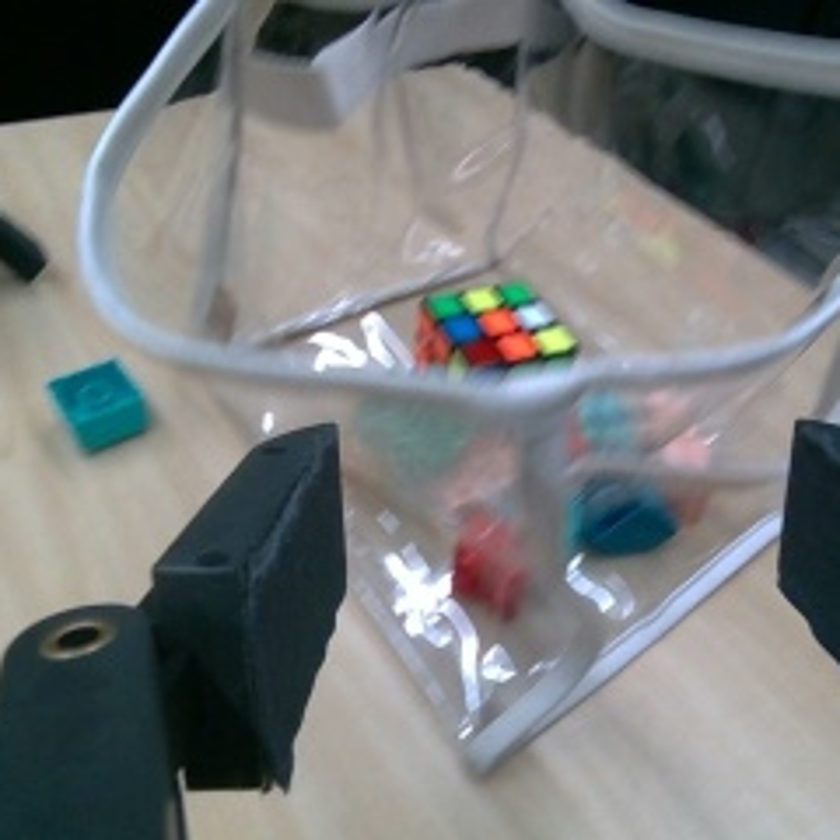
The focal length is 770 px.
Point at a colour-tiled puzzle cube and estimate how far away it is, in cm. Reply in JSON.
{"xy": [491, 330], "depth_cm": 34.5}
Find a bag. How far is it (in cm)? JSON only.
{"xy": [509, 194], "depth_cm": 45.0}
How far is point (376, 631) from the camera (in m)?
0.296
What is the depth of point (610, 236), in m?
0.530
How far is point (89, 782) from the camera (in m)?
0.050
